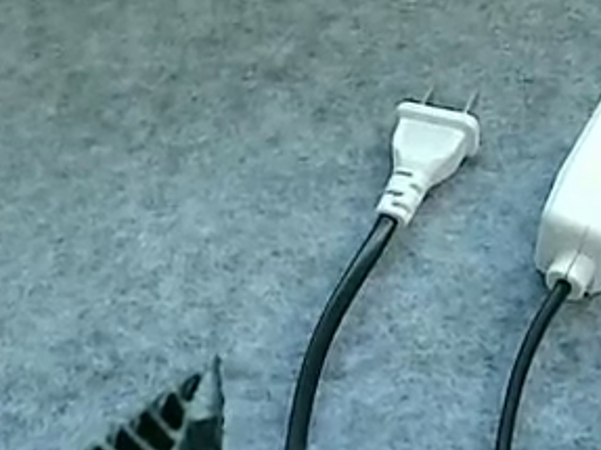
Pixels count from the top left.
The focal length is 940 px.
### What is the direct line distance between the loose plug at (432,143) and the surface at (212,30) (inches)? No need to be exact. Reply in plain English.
The distance is about 4 in.

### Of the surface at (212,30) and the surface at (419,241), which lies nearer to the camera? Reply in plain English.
The surface at (419,241) is in front.

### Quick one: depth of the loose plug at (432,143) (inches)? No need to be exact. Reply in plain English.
10 in, roughly.

